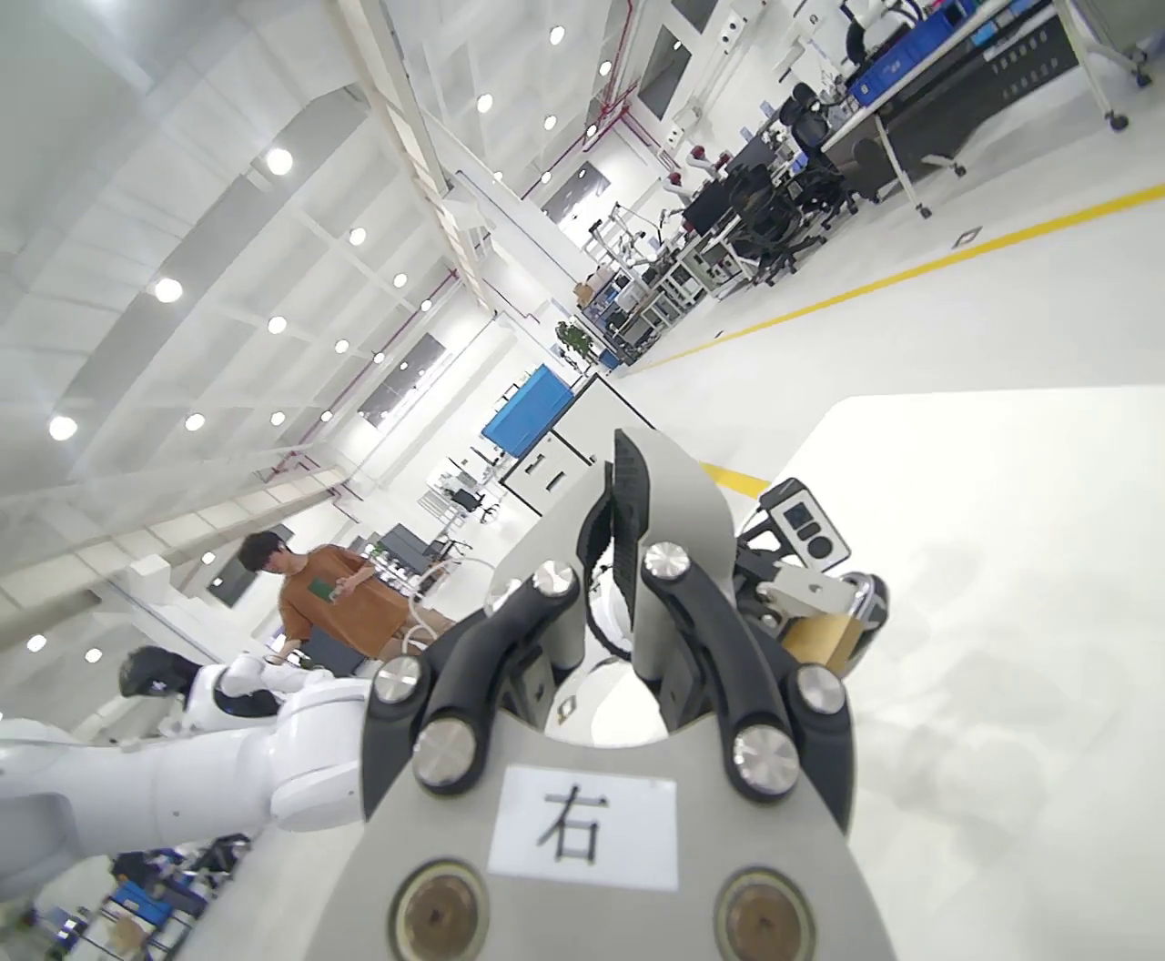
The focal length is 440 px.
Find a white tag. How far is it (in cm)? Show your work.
Location: (564, 825)
Endpoints: (496, 819), (676, 837)
Size in pixels = sqrt((676 - 496)^2 + (837 - 819)^2) = 181 px
Actual size ≈ 2.4 cm
Depth = focal length * actual size / size in pixels = 440 * 2.4 / 181 = 5.8 cm
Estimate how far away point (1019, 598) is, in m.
0.285
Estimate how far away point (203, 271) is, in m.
3.188
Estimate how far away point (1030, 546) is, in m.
0.302
